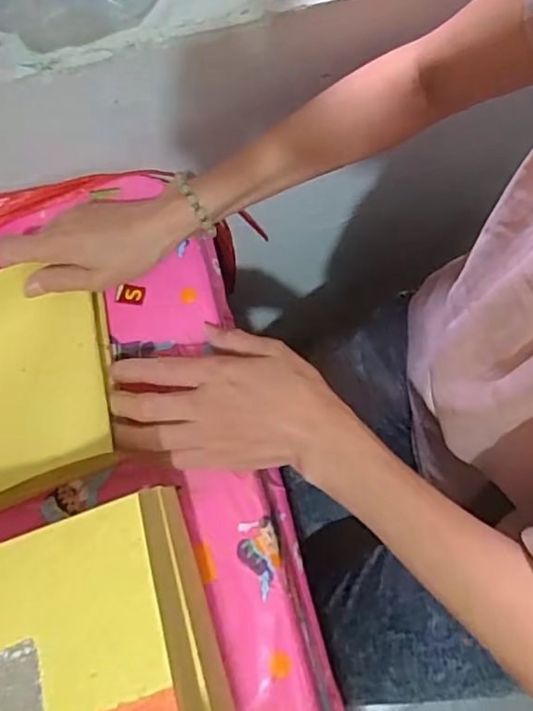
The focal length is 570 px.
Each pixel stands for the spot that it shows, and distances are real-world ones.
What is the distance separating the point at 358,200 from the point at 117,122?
382mm

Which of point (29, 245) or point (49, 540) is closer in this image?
point (49, 540)

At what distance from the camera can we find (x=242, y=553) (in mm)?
434

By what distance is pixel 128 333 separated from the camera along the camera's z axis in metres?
0.469

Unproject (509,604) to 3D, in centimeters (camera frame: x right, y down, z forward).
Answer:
(13.0, 12.1, 34.1)

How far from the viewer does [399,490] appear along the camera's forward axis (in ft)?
1.247

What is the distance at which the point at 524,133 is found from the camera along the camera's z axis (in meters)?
0.692

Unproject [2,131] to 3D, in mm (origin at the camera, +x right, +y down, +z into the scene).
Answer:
(-207, -178, 434)

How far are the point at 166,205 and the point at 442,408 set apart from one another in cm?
23.2

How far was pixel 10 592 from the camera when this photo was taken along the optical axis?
313 mm

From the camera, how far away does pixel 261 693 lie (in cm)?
42.0

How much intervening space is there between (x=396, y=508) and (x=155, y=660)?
15.2 cm

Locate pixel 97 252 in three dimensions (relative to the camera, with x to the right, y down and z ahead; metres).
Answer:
(-0.119, -0.079, 0.413)

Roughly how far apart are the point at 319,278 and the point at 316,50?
0.544 meters

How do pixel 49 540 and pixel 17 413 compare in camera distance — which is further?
pixel 17 413

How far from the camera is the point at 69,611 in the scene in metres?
0.312

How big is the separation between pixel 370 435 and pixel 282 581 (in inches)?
4.46

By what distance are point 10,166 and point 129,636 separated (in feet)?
1.190

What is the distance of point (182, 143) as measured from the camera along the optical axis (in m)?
0.498

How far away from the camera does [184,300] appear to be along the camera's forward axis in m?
0.472
